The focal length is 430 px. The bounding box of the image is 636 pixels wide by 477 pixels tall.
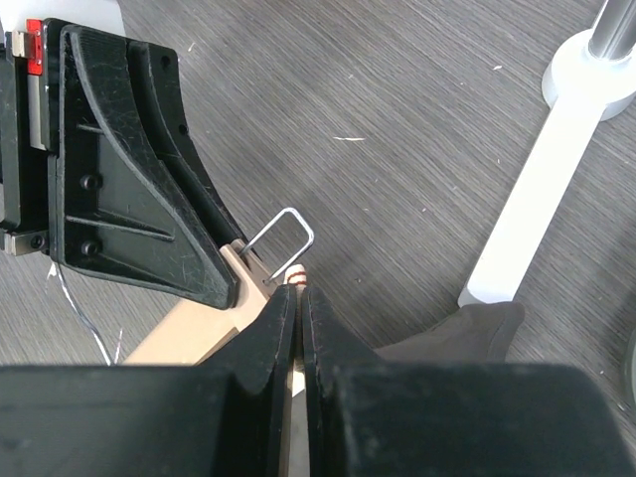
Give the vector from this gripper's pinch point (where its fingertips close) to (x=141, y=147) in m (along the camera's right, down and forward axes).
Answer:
(-0.064, -0.057, 0.023)

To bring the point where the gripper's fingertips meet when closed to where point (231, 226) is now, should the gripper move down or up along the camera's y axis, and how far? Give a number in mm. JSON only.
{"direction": "up", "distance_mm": 25}

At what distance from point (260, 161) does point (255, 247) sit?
0.07 meters

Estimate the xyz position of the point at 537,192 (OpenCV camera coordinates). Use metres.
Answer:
(0.143, -0.030, 0.285)

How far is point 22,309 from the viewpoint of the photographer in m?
0.39

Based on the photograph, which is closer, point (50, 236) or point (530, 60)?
point (50, 236)

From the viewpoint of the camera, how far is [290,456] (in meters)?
0.30

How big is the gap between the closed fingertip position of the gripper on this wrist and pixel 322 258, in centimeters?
18.2

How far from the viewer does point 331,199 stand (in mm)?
339

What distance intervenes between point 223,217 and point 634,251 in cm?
26.5

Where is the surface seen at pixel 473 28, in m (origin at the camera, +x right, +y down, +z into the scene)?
(0.123, -0.166, 0.343)

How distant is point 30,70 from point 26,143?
0.03 metres

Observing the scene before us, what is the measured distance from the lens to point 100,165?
0.592 feet

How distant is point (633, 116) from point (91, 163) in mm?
340

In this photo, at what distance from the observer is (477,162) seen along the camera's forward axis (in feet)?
1.04

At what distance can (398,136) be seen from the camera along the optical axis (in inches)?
13.28

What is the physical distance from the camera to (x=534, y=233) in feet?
0.92

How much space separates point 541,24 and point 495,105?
0.07m

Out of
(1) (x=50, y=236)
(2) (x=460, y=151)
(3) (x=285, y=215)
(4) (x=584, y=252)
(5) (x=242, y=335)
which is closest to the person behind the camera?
(5) (x=242, y=335)

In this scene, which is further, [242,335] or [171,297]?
[171,297]

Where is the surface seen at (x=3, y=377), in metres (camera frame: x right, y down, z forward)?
(-0.025, 0.011, 0.033)

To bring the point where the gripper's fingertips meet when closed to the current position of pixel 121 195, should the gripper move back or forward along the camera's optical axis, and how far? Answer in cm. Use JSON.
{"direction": "forward", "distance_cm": 3.1}

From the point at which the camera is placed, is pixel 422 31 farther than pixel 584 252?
Yes

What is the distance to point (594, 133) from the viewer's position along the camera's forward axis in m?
0.30

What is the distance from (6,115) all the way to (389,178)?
0.798 ft

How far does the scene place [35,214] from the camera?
0.598 ft

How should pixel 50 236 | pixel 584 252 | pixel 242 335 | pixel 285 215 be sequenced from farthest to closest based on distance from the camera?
1. pixel 285 215
2. pixel 584 252
3. pixel 50 236
4. pixel 242 335
